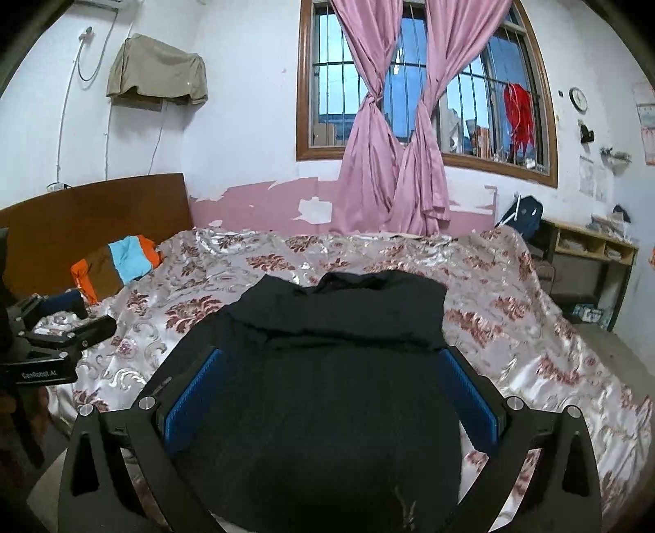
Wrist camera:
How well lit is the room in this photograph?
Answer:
The room is fairly brightly lit, with the bed and walls clearly visible.
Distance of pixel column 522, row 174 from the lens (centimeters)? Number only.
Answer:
115.7
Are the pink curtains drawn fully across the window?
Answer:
No, they are gathered together, leaving much of the window uncovered.
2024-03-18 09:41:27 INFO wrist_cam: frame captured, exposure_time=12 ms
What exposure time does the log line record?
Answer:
The log line records an exposure time of 12 ms.
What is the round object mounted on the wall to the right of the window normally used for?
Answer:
Telling the time
